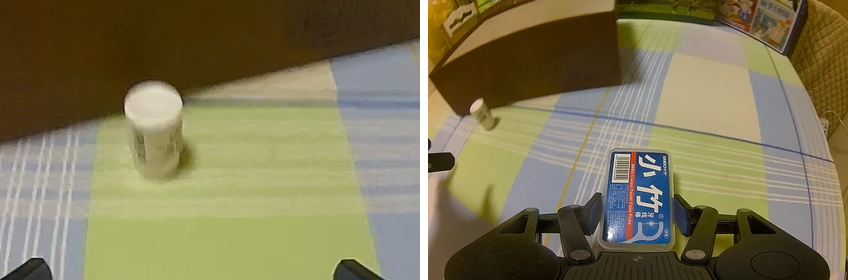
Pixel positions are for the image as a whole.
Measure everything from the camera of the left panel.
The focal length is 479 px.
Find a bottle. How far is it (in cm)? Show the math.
Position in the image: (153, 133)
Edges: (131, 134), (182, 126)
Apparent size = sqrt((182 - 131)**2 + (134 - 126)**2) = 52 px
Real size ~ 2.4 cm
Depth = focal length * real size / apparent size = 479 * 2.4 / 52 = 22.1 cm
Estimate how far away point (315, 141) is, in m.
0.27
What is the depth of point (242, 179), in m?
0.26
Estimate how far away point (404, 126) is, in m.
0.28
